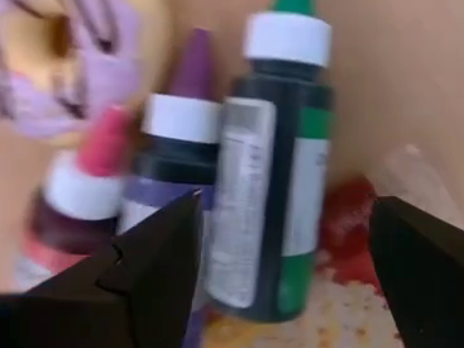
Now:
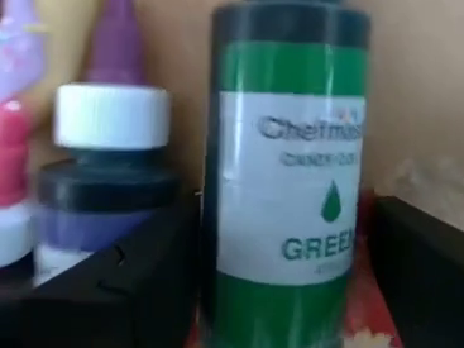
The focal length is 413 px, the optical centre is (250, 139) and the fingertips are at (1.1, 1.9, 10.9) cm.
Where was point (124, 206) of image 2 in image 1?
[185, 180]
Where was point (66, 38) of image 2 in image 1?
[154, 63]
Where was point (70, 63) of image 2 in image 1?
[154, 78]
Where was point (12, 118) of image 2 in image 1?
[116, 116]
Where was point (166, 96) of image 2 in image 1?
[220, 108]
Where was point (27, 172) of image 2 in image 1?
[124, 152]
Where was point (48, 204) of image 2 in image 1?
[137, 173]
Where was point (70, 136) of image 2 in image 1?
[156, 129]
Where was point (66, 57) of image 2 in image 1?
[152, 75]
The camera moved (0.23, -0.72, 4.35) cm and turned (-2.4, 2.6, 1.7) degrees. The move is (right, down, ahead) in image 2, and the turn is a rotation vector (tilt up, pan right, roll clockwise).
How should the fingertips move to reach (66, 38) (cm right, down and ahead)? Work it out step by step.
Same point in image 1: (154, 63)
Lens distortion: small
With the camera's turn undone = (154, 63) rotated by (2.4, -2.6, -1.7) degrees = (131, 47)
Parallax in x = 131 - 66 = 65 px
Pixels from centre = 131 - 250 = -119 px
Depth = (focal length × move right - pixels from centre × move ahead) / parallax = (413 × 0.23 - (-119) × 4.35) / 65 = (94.99 - (-517.65)) / 65 = 612.64 / 65 = 9.4 cm
Right of the camera = (x - centre x) × depth / focal length = (66 - 250) × 9.4 / 413 = -4.2 cm
Down from the camera = (y - centre y) × depth / focal length = (38 - 139) × 9.4 / 413 = -2.3 cm
From the fingertips = (right, down, depth) - fingertips = (-4.2, -2.3, 9.4) - (1.1, 1.9, 10.9) = (-5.3, -4.2, -1.5) cm
Is that point where the fingertips would close? no
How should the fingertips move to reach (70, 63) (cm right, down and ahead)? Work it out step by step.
Same point in image 1: (154, 78)
Lens distortion: small
With the camera's turn undone = (154, 78) rotated by (2.4, -2.6, -1.7) degrees = (131, 63)
Parallax in x = 131 - 70 = 61 px
Pixels from centre = 131 - 250 = -119 px
Depth = (focal length × move right - pixels from centre × move ahead) / parallax = (413 × 0.23 - (-119) × 4.35) / 61 = (94.99 - (-517.65)) / 61 = 612.64 / 61 = 10.0 cm
Right of the camera = (x - centre x) × depth / focal length = (70 - 250) × 10.0 / 413 = -4.4 cm
Down from the camera = (y - centre y) × depth / focal length = (63 - 139) × 10.0 / 413 = -1.8 cm
From the fingertips = (right, down, depth) - fingertips = (-4.4, -1.8, 10.0) - (1.1, 1.9, 10.9) = (-5.5, -3.7, -0.9) cm
Is that point where the fingertips would close? no
